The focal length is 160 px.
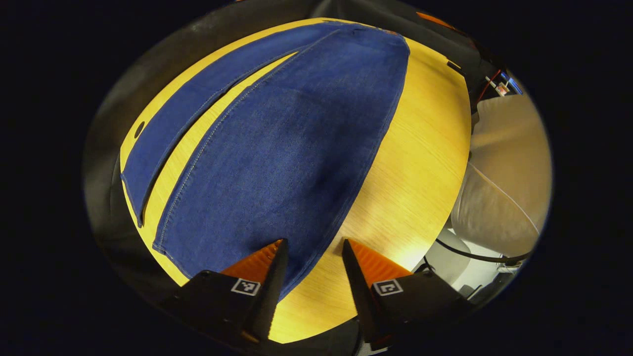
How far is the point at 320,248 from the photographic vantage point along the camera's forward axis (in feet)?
0.441

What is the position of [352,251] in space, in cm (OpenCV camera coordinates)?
(2.9, 6.5, 11.5)

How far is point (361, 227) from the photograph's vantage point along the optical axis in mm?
137

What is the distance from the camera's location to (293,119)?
0.153 meters

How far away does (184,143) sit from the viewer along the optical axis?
0.155 m

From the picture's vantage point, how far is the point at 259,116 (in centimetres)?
15.4

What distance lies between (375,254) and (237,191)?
140mm

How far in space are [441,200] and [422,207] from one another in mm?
33

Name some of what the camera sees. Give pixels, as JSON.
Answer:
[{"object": "cuff", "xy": [170, 254]}]

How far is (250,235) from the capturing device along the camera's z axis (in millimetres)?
135

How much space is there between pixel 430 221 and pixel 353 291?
0.119 meters

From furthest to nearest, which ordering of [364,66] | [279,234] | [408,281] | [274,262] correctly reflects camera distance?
[364,66]
[279,234]
[274,262]
[408,281]

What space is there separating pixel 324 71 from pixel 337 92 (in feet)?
0.172

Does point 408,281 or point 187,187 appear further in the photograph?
point 187,187

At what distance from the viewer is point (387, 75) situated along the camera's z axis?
16.8 cm

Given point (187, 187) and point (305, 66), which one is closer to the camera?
point (187, 187)

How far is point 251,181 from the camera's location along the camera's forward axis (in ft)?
0.469

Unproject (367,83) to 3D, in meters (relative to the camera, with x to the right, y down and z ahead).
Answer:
(0.067, -0.146, 0.163)
